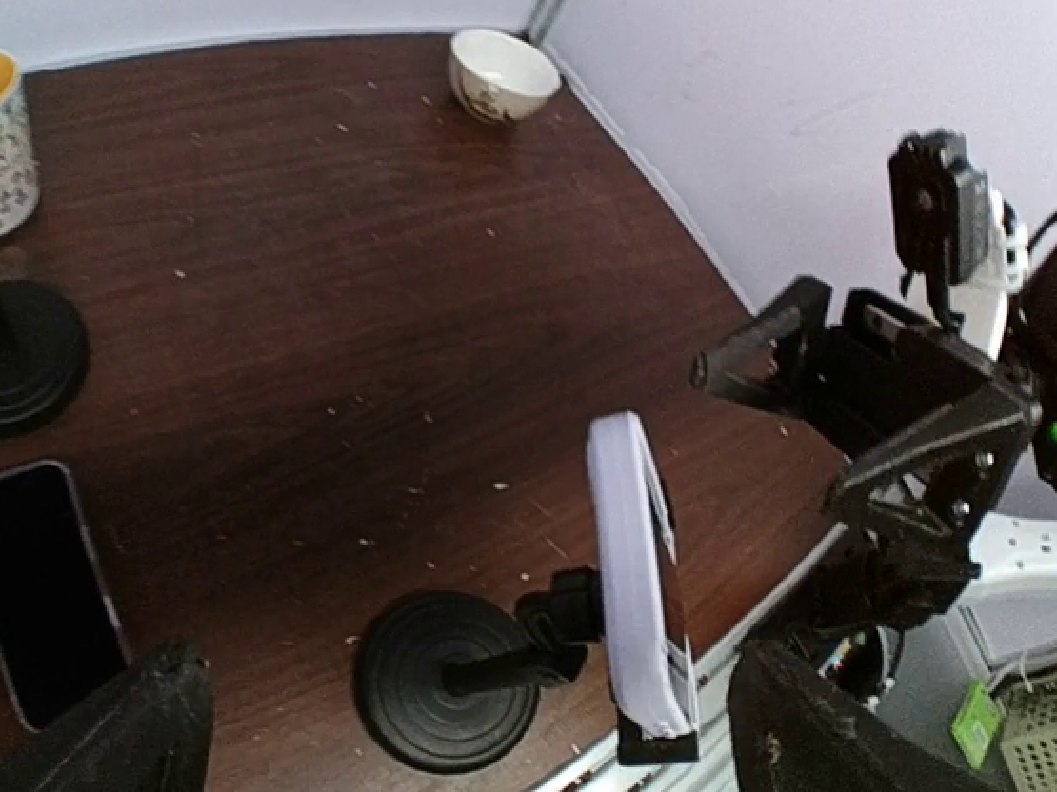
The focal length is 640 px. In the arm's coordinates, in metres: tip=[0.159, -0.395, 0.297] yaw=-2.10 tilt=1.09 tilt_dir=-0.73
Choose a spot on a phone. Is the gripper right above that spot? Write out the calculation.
Phone: at (52, 619)
Spot straight below the gripper: (290, 726)
Error right in the image ≈ -0.139 m
Error up in the image ≈ 0.034 m
Image right, in the arm's axes = (cos(yaw), sin(yaw)) = (cos(-2.10), sin(-2.10)) = (-0.505, -0.863)
Image up, in the arm's axes = (-sin(yaw), cos(yaw)) = (0.863, -0.505)
Move = error right · image right + error up · image up = -0.139 · (-0.505, -0.863) + 0.034 · (0.863, -0.505) = (0.100, 0.103) m
Target = tip + move = (0.159, -0.395) + (0.100, 0.103) = (0.259, -0.292) m
Distance to move = √(0.100² + 0.103²) = 0.144 m
Lined up (within 0.02 m)? 0.144 ≥ 0.02, so no
